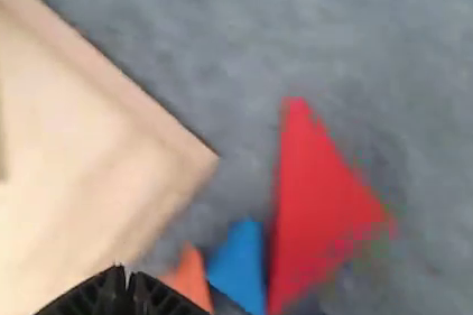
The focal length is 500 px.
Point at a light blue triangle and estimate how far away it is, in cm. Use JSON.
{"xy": [234, 271], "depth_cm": 21.1}
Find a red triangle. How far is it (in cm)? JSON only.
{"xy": [328, 210], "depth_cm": 21.8}
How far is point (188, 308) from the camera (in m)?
0.11
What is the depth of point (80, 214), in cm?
20.4
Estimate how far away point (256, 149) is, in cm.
21.9
